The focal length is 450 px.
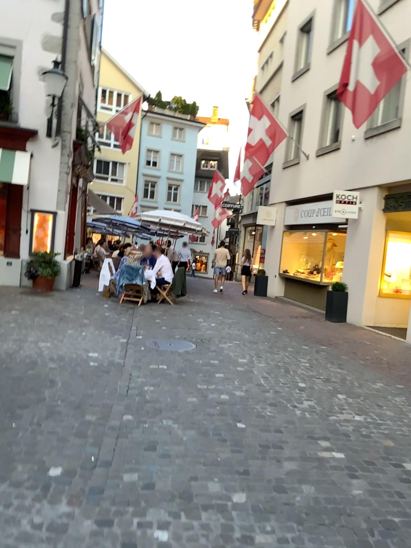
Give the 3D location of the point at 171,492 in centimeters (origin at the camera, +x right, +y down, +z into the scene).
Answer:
(-19, 130, 262)

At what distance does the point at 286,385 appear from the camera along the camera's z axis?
4.92m

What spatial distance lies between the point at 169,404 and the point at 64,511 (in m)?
1.79

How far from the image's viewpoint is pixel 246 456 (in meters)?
3.16

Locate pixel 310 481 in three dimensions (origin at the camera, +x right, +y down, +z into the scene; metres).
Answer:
(0.67, 1.35, 2.86)

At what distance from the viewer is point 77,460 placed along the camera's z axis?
9.51 feet

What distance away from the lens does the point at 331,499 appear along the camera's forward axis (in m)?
2.68

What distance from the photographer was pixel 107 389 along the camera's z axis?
428cm

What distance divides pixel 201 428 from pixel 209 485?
878 mm

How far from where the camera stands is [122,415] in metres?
3.73

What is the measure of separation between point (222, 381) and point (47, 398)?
184 cm

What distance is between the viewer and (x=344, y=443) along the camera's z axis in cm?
350

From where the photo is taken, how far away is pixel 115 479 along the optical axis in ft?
8.92

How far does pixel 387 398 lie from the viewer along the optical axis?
4762 millimetres

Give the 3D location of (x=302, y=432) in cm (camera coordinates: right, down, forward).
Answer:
(78, 132, 365)
